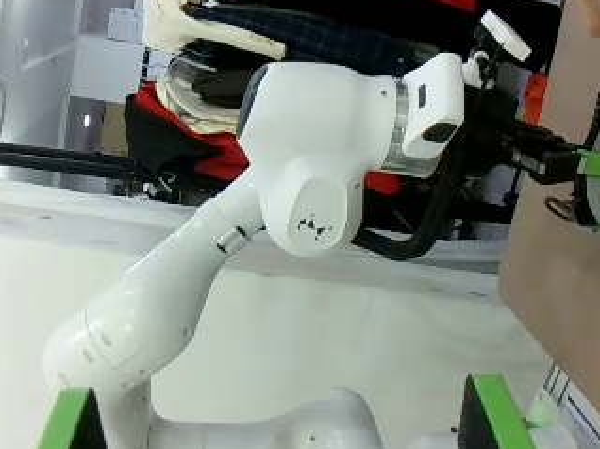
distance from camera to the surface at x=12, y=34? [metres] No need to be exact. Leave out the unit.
3.8

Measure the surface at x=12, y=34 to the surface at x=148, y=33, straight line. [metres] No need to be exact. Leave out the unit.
2.4

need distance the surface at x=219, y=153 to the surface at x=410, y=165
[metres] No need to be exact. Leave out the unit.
1.4

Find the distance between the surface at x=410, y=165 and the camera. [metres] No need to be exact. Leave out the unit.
0.6

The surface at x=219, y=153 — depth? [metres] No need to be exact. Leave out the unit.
2.0

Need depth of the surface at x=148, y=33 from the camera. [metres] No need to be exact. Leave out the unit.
1.9

